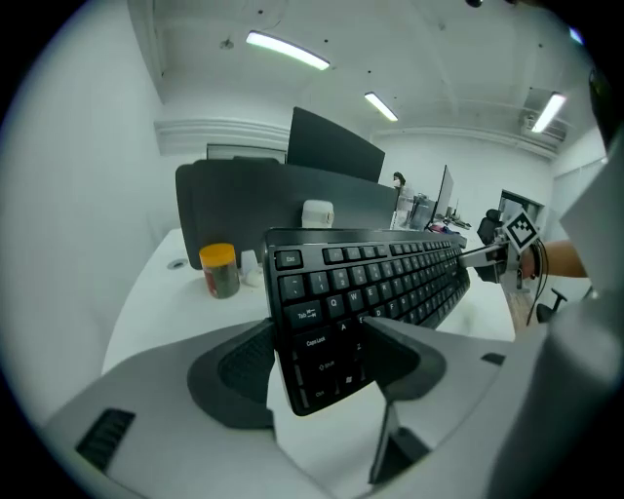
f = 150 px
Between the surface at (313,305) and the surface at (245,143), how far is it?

Looks like 358.1 cm.

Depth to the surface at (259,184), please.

Roughly 29.5 cm.

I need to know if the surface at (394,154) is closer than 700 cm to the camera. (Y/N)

Y.

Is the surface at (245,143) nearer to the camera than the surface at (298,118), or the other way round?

It looks like the surface at (298,118) is nearer.

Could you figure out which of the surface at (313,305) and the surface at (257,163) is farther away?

The surface at (257,163) is deeper.

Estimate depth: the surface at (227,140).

I'd say 227.4 cm.

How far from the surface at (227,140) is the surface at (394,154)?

425.5 cm or so.

